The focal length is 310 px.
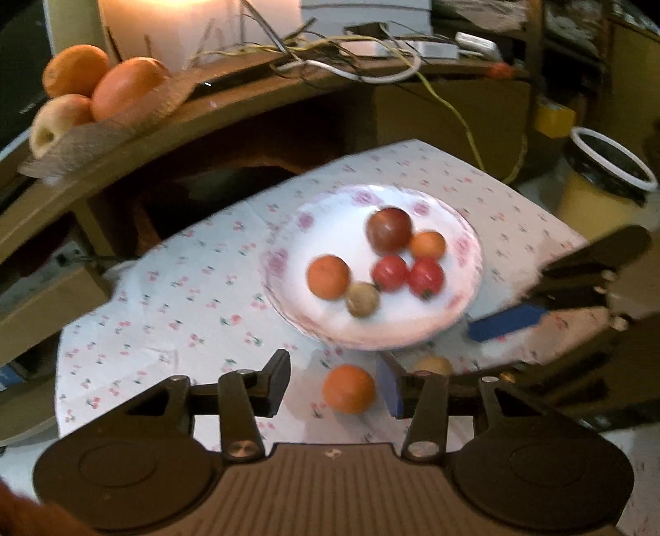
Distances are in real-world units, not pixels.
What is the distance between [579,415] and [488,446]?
7.8 centimetres

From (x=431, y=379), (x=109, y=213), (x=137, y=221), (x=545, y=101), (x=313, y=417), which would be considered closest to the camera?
(x=431, y=379)

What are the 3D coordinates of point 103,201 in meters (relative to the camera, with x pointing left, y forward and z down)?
(0.280, 0.288, -0.103)

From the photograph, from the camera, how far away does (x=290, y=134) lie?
1.457 feet

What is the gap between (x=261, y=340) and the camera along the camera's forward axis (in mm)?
237

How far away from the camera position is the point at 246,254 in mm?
305

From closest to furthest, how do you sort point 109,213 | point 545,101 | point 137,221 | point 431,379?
point 431,379
point 109,213
point 137,221
point 545,101

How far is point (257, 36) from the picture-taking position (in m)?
0.505

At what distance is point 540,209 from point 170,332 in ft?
1.394

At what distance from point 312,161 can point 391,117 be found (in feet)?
0.459

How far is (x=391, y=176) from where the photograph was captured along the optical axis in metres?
0.366

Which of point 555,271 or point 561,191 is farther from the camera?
point 561,191

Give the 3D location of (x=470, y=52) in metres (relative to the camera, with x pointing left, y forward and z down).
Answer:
(-0.308, 0.490, -0.523)

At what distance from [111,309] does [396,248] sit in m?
0.303

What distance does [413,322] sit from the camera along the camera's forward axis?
225 millimetres

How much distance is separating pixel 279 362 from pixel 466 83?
54.0cm

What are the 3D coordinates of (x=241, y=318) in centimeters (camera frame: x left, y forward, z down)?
(7.8, 25.2, 2.8)

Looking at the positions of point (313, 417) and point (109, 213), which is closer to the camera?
point (313, 417)

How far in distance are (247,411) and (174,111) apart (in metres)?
0.366

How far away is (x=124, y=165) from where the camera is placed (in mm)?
236

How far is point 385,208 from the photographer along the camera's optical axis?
25.6cm

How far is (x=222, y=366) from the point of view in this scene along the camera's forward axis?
224 millimetres
